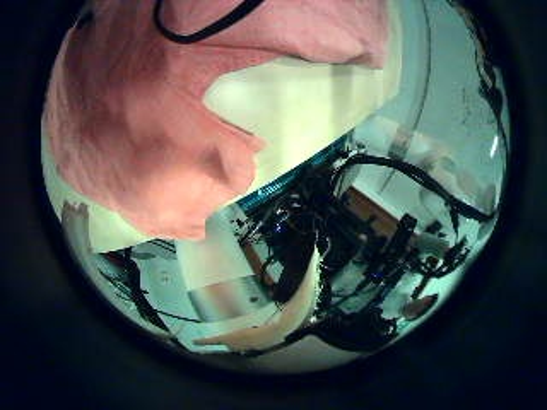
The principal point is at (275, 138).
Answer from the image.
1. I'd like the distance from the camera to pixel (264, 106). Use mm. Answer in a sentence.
The z-distance from the camera to pixel (264, 106) is 115 millimetres.
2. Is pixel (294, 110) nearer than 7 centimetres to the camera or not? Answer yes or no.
No
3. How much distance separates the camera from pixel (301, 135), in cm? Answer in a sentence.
The range from the camera to pixel (301, 135) is 16 centimetres.
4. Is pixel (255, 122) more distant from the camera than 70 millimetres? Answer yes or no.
Yes
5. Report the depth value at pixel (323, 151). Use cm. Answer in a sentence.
In this image, the depth of pixel (323, 151) is roughly 30 centimetres.
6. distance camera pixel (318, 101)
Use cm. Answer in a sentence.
Pixel (318, 101) sits 15 centimetres from the camera.
